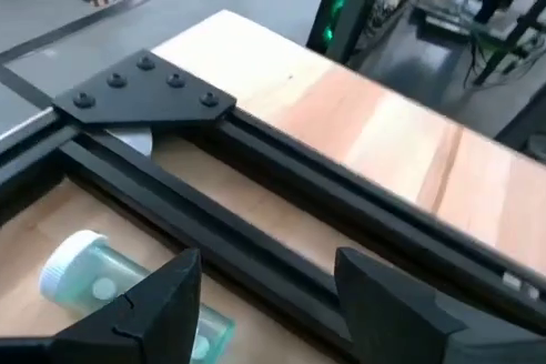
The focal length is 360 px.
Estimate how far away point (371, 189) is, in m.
0.163
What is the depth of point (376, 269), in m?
0.088
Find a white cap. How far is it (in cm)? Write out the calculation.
Pixel: (83, 238)
Edge pixels: (40, 290), (94, 232)
Span in the image = √((94 - 40)² + (290 - 232)²) = 79 px
Real span ≈ 2.5 cm
Depth = focal length · real span / span in the image = 360 · 2.5 / 79 = 11.4 cm
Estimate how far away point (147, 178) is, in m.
0.147
